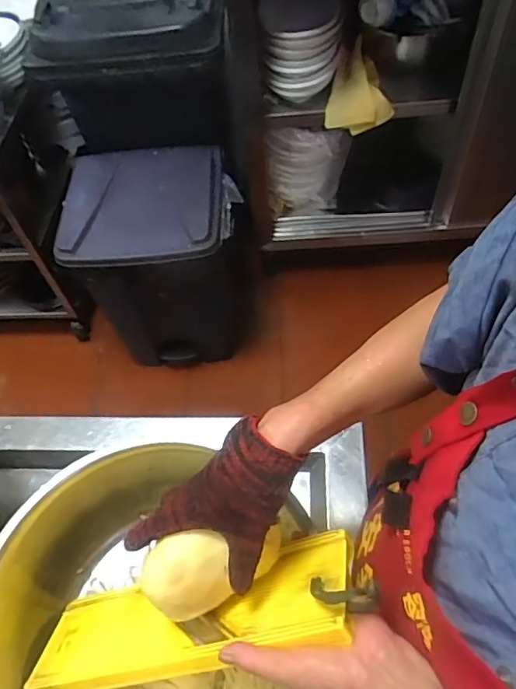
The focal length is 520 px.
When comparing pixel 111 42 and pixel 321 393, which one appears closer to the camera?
pixel 321 393

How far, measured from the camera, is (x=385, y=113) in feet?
4.165

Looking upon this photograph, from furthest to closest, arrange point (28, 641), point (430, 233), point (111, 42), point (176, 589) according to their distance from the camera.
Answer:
1. point (430, 233)
2. point (111, 42)
3. point (28, 641)
4. point (176, 589)

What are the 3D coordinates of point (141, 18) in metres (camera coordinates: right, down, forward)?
(-0.248, -0.697, 1.121)

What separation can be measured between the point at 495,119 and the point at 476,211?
390 millimetres

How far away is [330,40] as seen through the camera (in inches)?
46.93

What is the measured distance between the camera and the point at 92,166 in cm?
126.5

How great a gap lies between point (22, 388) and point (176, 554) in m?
1.502

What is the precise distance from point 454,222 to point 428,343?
134.9cm

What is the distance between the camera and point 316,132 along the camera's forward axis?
1.412m

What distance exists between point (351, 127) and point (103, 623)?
118.7 cm

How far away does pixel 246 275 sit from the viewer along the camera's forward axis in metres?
1.674

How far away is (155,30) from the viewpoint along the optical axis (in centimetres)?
110.8

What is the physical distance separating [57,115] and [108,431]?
132.3 centimetres

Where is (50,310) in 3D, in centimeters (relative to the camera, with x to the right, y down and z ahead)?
(-64.8, -10.6, 164.1)

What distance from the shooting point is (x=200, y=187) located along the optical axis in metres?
1.323

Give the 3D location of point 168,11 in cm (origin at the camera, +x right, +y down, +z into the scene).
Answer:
(-19.1, -70.7, 111.4)

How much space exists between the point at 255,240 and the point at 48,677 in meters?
1.362

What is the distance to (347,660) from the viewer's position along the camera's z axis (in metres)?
0.388

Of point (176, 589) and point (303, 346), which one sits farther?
point (303, 346)

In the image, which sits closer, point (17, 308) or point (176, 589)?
point (176, 589)

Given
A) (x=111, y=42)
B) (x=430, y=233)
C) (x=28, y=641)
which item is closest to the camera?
(x=28, y=641)

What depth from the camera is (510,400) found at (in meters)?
0.286
